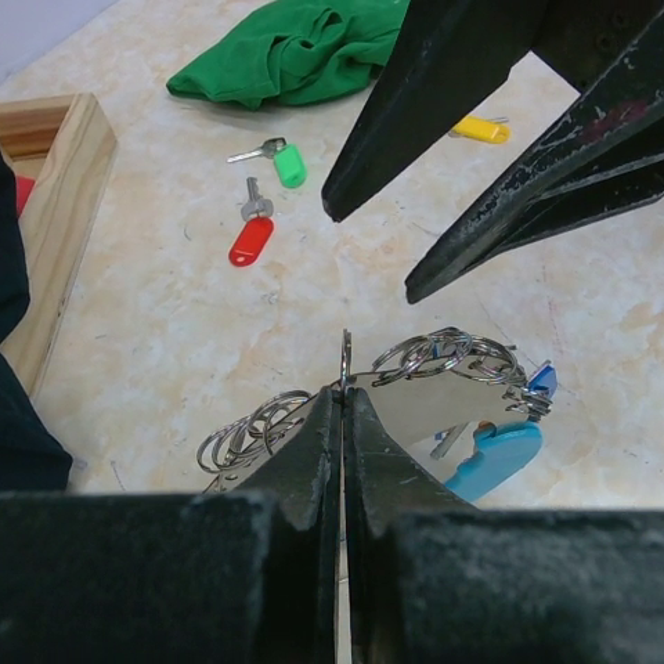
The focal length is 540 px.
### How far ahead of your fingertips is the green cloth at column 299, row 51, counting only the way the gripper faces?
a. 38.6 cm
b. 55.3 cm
a. 38.6 cm

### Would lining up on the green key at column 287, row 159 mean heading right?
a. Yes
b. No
b. No

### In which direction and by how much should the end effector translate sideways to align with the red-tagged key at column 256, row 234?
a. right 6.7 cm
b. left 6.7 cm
b. left 6.7 cm

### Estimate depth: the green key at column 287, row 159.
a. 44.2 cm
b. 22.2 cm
a. 44.2 cm

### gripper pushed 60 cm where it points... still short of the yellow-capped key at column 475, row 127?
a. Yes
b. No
b. No

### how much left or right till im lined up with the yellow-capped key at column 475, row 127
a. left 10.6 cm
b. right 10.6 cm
b. right 10.6 cm

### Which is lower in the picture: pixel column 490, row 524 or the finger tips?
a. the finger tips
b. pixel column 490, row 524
b. pixel column 490, row 524

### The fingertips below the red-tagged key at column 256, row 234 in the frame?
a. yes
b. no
a. yes

